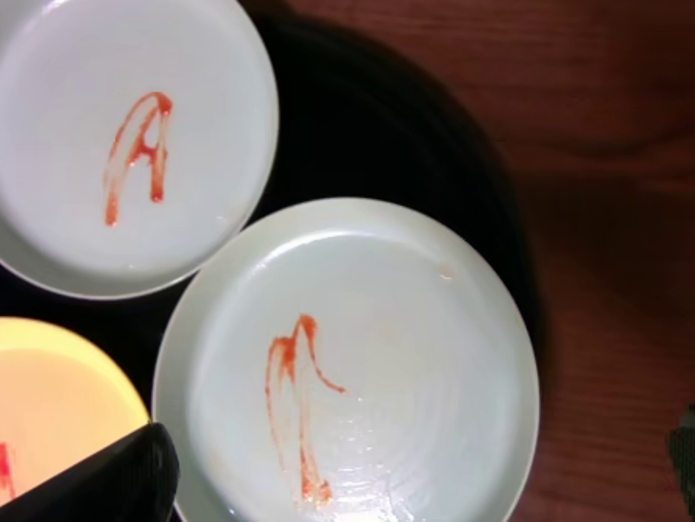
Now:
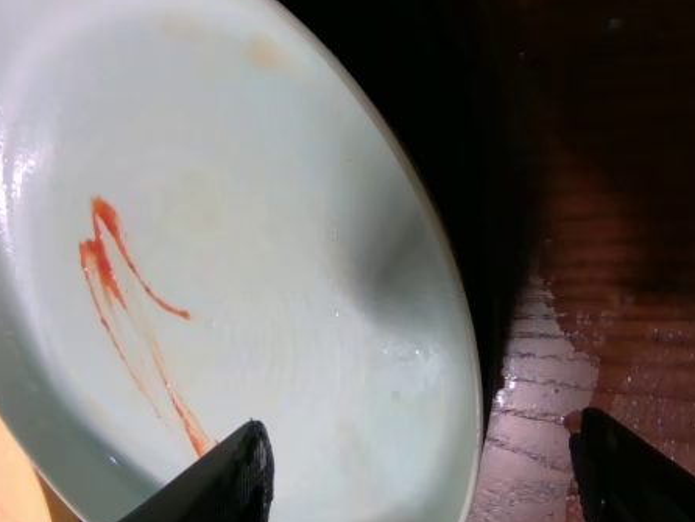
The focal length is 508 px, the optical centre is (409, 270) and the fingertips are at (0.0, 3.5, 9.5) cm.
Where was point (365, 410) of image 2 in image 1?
[445, 457]
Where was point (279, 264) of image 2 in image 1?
[422, 377]
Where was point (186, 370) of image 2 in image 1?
[322, 427]
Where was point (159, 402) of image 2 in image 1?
[287, 452]
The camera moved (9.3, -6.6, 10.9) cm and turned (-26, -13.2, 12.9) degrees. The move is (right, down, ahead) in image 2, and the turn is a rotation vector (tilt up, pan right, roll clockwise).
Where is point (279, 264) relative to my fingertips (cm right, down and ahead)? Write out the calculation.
Same point in image 1: (422, 377)
Lens distortion: small
Corrected for the turn = (422, 377) rotated by (26, 13.2, -12.9) degrees = (542, 123)
Shift in x = 542 − 279 = 263 px
Pixels from centre = 542 − 409 = 133 px
Depth = (focal length × move right − pixels from centre × move ahead) / shift = (508 × 9.3 − 133 × 10.9) / 263 = (4724.4 − 1449.7) / 263 = 3274.7 / 263 = 12.5 cm
Right of the camera = (x − centre x) × depth / focal length = (279 − 409) × 12.5 / 508 = -3.2 cm
Down from the camera = (y − centre y) × depth / focal length = (264 − 270) × 12.5 / 508 = -0.1 cm
From the fingertips = (right, down, depth) − fingertips = (-3.2, -0.1, 12.5) − (0.0, 3.5, 9.5) = (-3.2, -3.6, 3.0) cm
Between the fingers? no
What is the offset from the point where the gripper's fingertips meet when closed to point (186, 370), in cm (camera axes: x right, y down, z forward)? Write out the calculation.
Same point in image 1: (322, 427)
Lens distortion: small
Corrected for the turn = (322, 427) rotated by (26, 13.2, -12.9) degrees = (452, 193)
Shift in x = 452 − 186 = 266 px
Pixels from centre = 452 − 409 = 43 px
Depth = (focal length × move right − pixels from centre × move ahead) / shift = (508 × 9.3 − 43 × 10.9) / 266 = (4724.4 − 468.7) / 266 = 4255.7 / 266 = 16.0 cm
Right of the camera = (x − centre x) × depth / focal length = (186 − 409) × 16.0 / 508 = -7.0 cm
Down from the camera = (y − centre y) × depth / focal length = (370 − 270) × 16.0 / 508 = 3.1 cm
From the fingertips = (right, down, depth) − fingertips = (-7.0, 3.1, 16.0) − (0.0, 3.5, 9.5) = (-7.0, -0.4, 6.5) cm
Between the fingers? no
